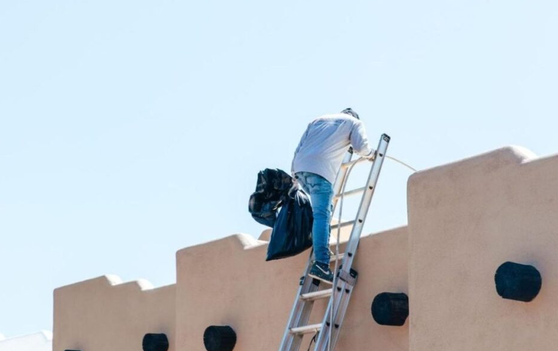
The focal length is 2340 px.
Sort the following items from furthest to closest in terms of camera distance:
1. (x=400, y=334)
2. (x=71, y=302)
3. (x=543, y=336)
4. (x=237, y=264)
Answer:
(x=71, y=302)
(x=237, y=264)
(x=400, y=334)
(x=543, y=336)

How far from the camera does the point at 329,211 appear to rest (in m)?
17.8

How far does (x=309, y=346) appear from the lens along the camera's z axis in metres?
18.3

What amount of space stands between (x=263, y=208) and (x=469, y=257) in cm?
362

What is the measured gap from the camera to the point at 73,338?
25627 mm

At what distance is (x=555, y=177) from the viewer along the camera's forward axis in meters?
14.2

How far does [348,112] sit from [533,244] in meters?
4.36

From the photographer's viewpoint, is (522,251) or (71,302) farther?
(71,302)

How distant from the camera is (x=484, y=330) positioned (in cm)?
1468

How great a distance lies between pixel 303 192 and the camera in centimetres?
1856

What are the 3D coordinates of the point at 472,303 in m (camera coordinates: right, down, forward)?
(1.24, 0.82, 14.95)

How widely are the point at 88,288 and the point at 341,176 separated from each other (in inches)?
291

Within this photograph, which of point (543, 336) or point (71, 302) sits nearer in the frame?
point (543, 336)

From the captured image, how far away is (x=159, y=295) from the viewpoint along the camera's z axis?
23.7 meters

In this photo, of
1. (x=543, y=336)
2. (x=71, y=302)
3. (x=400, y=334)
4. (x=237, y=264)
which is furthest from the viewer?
(x=71, y=302)

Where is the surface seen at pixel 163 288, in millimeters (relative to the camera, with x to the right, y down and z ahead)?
(-1169, 1139, 23579)

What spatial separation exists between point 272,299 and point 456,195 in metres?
4.16

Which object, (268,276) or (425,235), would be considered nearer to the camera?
(425,235)

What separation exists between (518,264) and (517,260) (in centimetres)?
32

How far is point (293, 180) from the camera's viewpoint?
18.5 metres

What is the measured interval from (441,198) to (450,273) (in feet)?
1.99

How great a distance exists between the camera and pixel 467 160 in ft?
50.8

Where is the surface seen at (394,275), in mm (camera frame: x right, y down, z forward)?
(858, 743, 17311)
